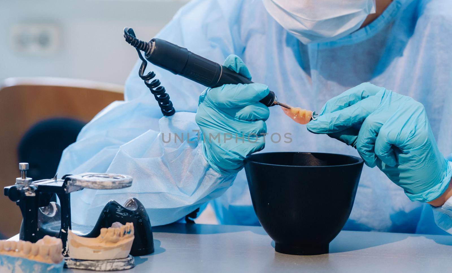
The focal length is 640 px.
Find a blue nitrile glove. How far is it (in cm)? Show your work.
Pixel: (232, 120)
Endpoints: (225, 171), (241, 60)
Span in the image = √((241 − 225)² + (171 − 60)²) = 112 px
Actual span ≈ 12.8 cm
Distance from the camera = focal length × actual span / span in the image = 640 × 12.8 / 112 = 73.1 cm
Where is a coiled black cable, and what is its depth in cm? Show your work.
Pixel: (150, 75)
Endpoints: (127, 27), (170, 115)
Span in the image = √((170 − 127)² + (115 − 27)²) = 98 px
Actual span ≈ 11.2 cm
Distance from the camera = focal length × actual span / span in the image = 640 × 11.2 / 98 = 73.1 cm
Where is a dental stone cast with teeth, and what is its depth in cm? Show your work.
Pixel: (103, 243)
Endpoints: (69, 250), (134, 237)
Span in the image = √((134 − 69)² + (250 − 237)²) = 66 px
Actual span ≈ 6.1 cm
Distance from the camera = focal length × actual span / span in the image = 640 × 6.1 / 66 = 59.2 cm
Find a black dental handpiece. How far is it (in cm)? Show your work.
Pixel: (192, 66)
Endpoints: (124, 36), (289, 107)
Span in the image = √((289 − 124)² + (107 − 36)²) = 180 px
Actual span ≈ 18.8 cm
Distance from the camera = focal length × actual span / span in the image = 640 × 18.8 / 180 = 66.8 cm
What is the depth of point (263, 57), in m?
0.961
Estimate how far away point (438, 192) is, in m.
0.682
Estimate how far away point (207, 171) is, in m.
0.769
